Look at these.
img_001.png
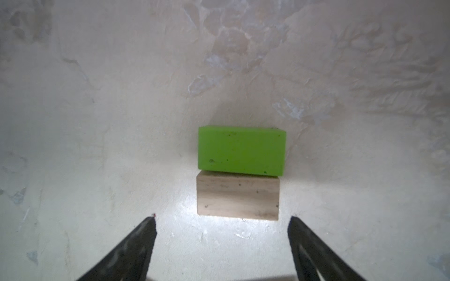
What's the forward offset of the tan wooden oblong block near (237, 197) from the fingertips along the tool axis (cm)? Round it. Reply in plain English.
Close to 2cm.
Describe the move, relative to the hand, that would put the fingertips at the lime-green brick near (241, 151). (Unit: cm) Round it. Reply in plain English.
That's 1cm to the right, 3cm up and 3cm forward.
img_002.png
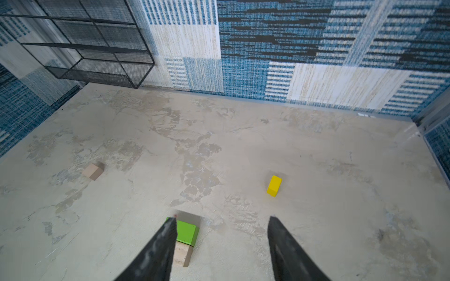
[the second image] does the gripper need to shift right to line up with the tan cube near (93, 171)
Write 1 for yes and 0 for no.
0
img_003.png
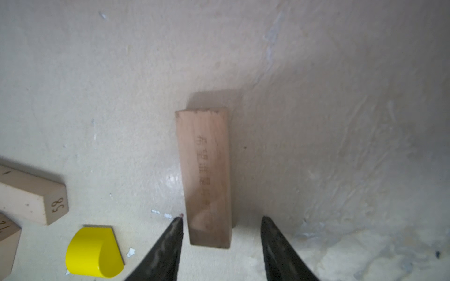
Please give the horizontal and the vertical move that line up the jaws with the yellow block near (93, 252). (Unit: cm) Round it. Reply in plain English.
Jog 9cm to the left and 3cm down.
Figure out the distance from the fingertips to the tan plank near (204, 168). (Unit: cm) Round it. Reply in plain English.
The gap is 4cm.
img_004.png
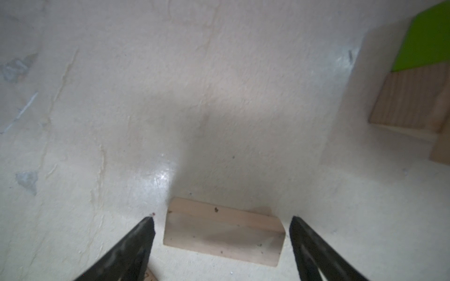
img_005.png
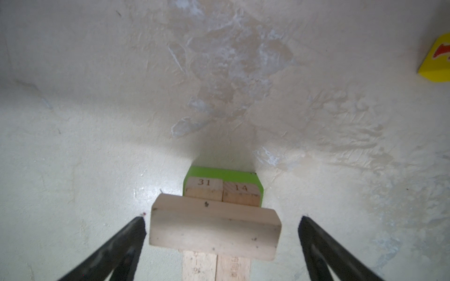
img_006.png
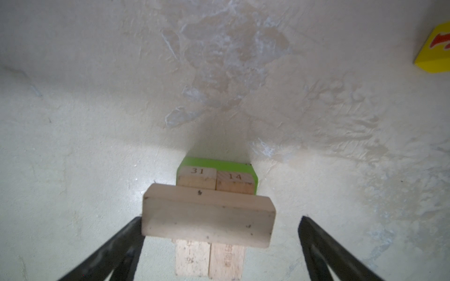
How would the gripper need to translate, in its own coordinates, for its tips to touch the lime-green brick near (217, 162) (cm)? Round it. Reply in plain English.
It needs 0cm to the left, 1cm up and 5cm forward.
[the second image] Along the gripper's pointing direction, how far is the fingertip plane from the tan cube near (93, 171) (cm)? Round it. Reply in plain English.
25cm more.
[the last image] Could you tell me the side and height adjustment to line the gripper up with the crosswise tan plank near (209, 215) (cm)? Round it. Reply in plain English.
1cm to the left and 1cm up to line up with the crosswise tan plank near (209, 215).
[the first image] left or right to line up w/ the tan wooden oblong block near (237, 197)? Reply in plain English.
I'd say right.
